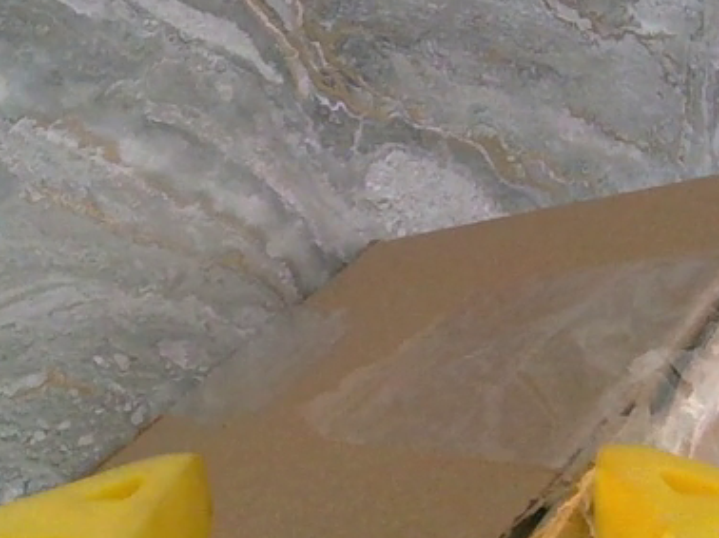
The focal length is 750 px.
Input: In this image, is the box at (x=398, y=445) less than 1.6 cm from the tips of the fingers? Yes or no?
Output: no
